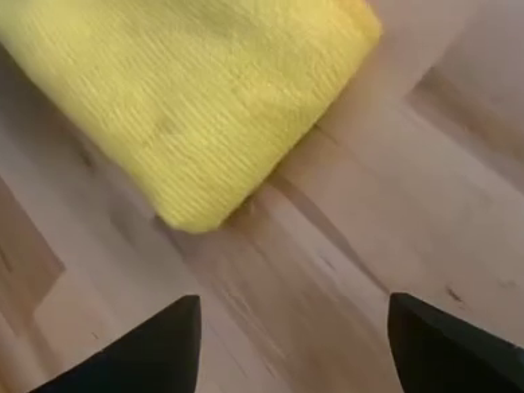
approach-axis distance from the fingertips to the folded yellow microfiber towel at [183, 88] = 5 cm
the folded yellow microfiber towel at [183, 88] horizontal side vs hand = left
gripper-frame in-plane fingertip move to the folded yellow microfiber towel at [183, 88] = 3 cm left, 5 cm up
